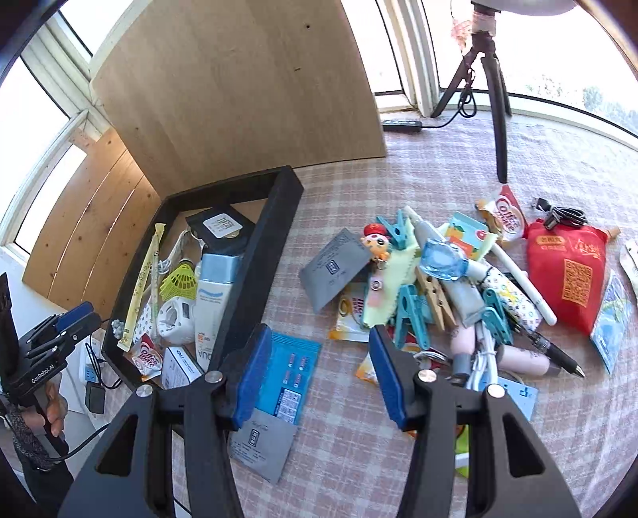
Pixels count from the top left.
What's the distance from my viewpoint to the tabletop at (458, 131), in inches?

Approximately 11.5 in.

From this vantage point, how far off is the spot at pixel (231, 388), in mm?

It's roughly 70 mm from the lens.

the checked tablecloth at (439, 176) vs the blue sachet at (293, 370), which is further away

It would be the checked tablecloth.

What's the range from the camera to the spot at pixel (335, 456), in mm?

It's 173 mm away.

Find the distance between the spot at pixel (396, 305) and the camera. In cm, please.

Approximately 19.6 cm.

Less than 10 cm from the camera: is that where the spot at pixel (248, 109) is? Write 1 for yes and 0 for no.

0

